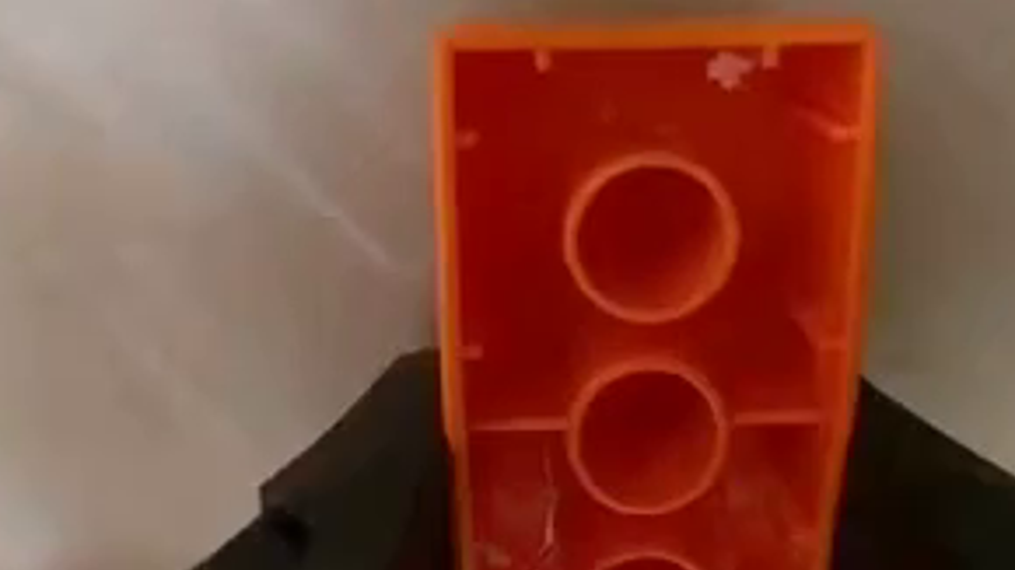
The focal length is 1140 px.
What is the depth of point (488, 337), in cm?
8.9
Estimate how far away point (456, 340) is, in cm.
8.6
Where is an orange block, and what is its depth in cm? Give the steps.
Location: (656, 152)
Endpoints: (447, 414), (853, 408)
Span in the image = √((853 − 447)² + (414 − 408)²) = 406 px
Actual span ≈ 3.1 cm
Distance from the camera = focal length × actual span ÷ span in the image = 1140 × 3.1 ÷ 406 = 8.7 cm
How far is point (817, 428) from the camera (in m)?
0.088
